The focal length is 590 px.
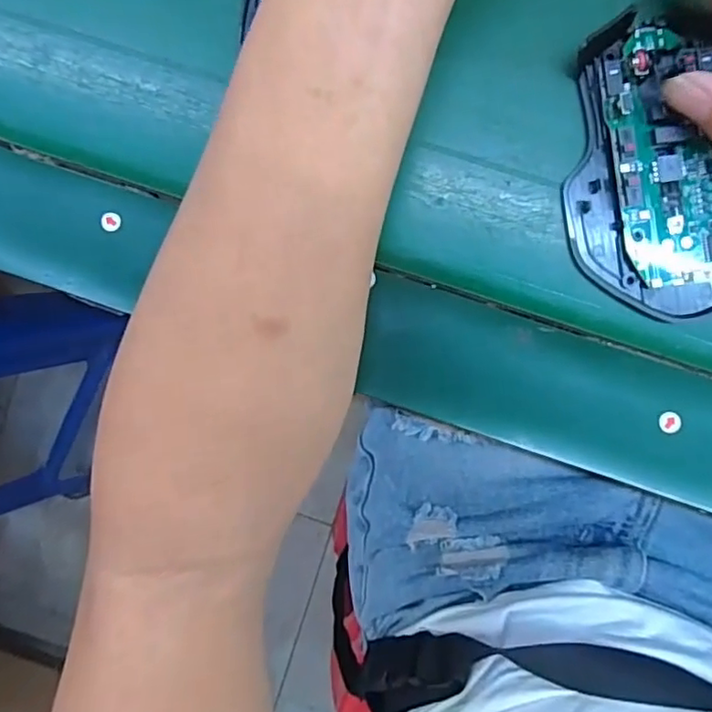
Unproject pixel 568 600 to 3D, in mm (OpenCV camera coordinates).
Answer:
(130, 142, 375)

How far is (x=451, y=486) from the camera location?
0.423m

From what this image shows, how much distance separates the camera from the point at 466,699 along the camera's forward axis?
367mm

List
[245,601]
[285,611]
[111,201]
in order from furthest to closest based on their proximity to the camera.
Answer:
[285,611] > [111,201] > [245,601]

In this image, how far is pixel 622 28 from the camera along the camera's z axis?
211 mm

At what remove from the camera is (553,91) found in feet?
0.730

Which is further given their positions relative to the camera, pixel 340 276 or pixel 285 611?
pixel 285 611

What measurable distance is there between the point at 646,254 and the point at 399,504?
275 mm

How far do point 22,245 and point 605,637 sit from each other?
363mm

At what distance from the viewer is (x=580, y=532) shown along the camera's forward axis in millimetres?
408

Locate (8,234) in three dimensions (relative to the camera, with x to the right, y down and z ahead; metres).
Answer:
(-0.141, -0.052, 0.243)

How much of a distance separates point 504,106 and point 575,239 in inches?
2.40

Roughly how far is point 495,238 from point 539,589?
25.6cm

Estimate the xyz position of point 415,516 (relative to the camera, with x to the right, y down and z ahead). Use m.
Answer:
(0.043, 0.106, 0.427)

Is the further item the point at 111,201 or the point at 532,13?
the point at 111,201

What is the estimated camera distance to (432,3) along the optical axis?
0.161 m

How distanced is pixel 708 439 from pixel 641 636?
0.179 m

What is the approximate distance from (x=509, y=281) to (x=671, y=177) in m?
0.072

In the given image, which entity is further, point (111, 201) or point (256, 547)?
point (111, 201)

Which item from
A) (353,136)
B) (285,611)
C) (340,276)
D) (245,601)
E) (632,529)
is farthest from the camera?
(285,611)

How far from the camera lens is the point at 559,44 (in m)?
0.220

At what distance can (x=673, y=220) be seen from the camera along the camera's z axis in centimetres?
21.7

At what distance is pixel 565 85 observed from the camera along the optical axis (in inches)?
8.71
